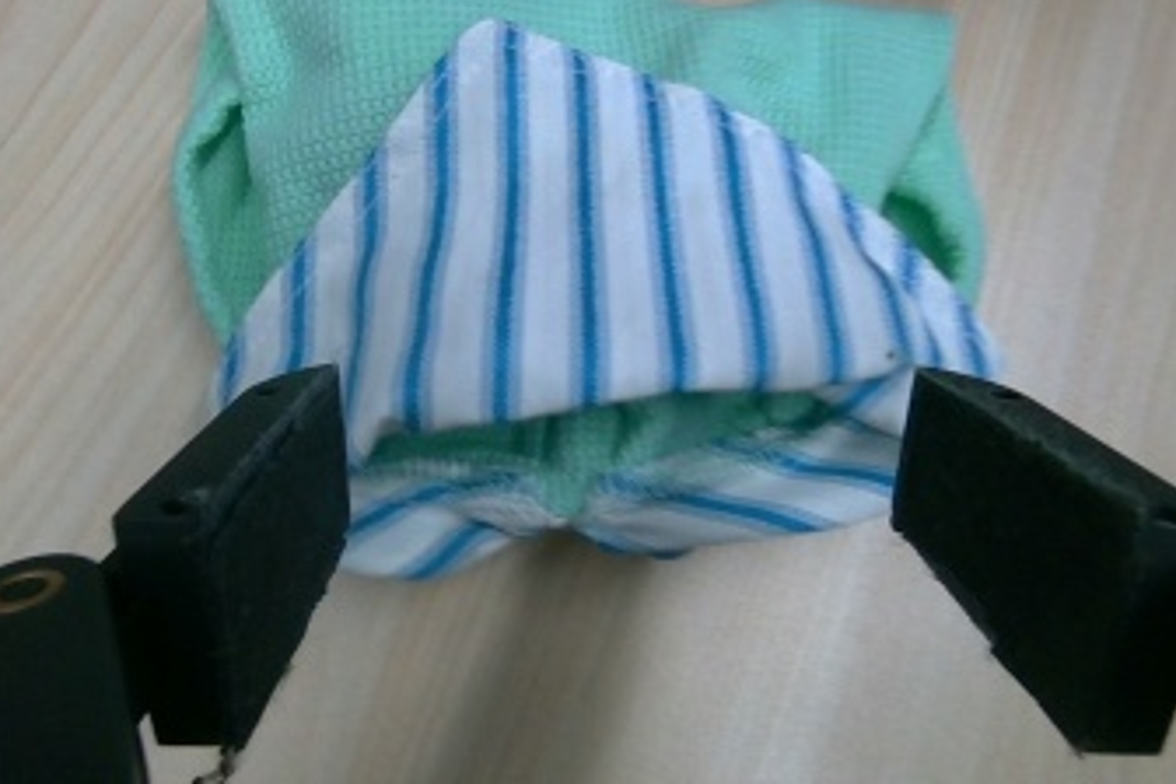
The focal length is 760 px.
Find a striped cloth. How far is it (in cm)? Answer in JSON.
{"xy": [614, 309], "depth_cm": 12.4}
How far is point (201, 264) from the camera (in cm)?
15.7
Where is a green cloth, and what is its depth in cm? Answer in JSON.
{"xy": [327, 36], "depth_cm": 15.3}
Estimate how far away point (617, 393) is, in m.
0.118
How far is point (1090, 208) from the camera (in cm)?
18.5
